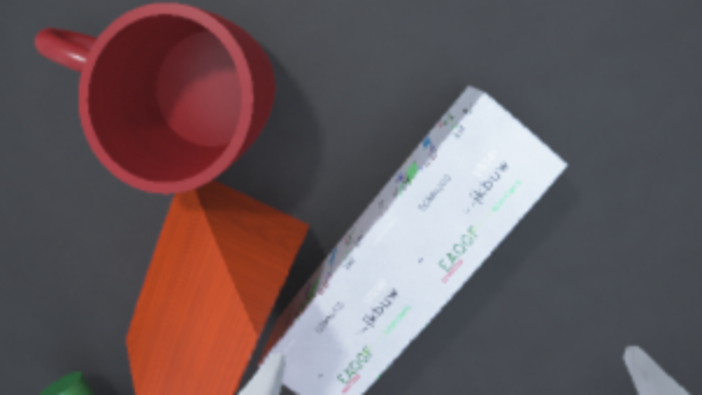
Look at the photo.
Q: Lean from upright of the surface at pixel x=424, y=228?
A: About 90°
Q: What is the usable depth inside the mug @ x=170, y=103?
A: About 6.3 cm
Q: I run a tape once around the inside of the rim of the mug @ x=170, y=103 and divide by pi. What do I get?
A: About 6.4 cm
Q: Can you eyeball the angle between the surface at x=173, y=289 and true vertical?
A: About 30°
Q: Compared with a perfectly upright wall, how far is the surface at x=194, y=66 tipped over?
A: About 90°
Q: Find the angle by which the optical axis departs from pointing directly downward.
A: About 14°
